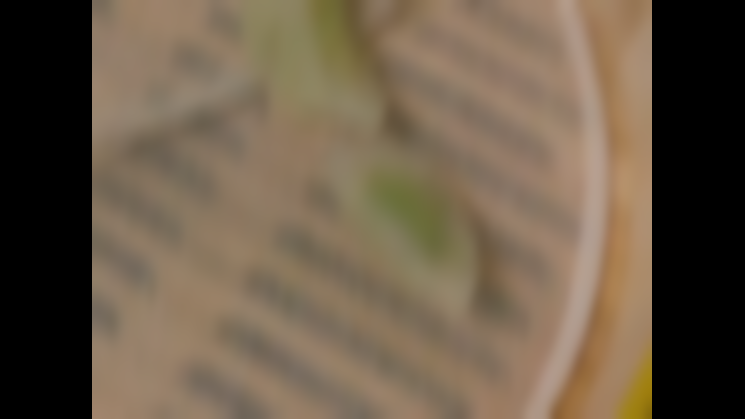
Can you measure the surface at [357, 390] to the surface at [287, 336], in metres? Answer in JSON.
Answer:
{"result_m": 0.021}
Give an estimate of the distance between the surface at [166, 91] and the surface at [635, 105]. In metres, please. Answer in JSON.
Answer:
{"result_m": 0.118}
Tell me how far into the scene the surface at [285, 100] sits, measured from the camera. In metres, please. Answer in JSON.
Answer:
{"result_m": 0.285}
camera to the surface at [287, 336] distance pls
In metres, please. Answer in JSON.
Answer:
{"result_m": 0.267}
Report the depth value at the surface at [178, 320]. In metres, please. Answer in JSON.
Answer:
{"result_m": 0.266}
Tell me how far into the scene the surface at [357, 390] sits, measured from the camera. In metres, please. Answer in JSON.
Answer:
{"result_m": 0.264}
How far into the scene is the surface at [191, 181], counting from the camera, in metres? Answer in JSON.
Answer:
{"result_m": 0.278}
